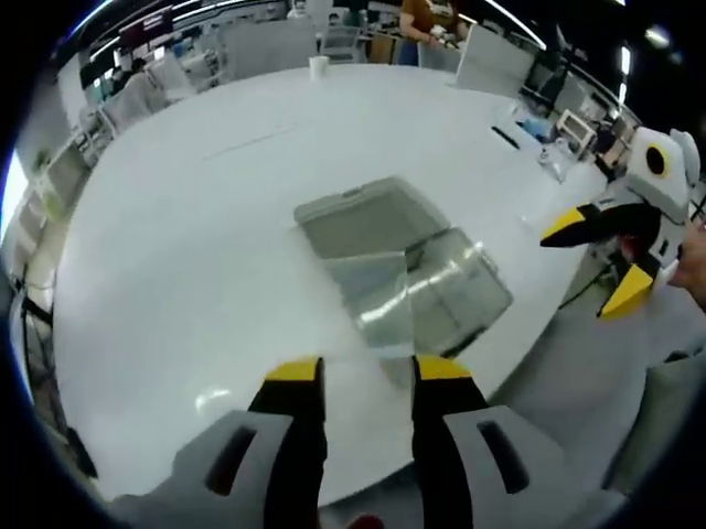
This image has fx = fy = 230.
What depth would a depth sensor at the camera report for point (167, 274)?
Answer:
Looking through the camera, point (167, 274) is about 23.6 centimeters away.
Estimate the distance from the camera to point (492, 181).
Answer:
Point (492, 181) sits 41.7 centimeters from the camera.
What depth would a depth sensor at the camera report for point (267, 143)?
Answer:
Along the camera's viewing axis, point (267, 143) is 39.5 centimeters out.
How far off is point (203, 238) from whoever took this picture?
Answer:
Point (203, 238) sits 27.2 centimeters from the camera.
Range to point (341, 344)?
Answer:
Point (341, 344) sits 22.9 centimeters from the camera.
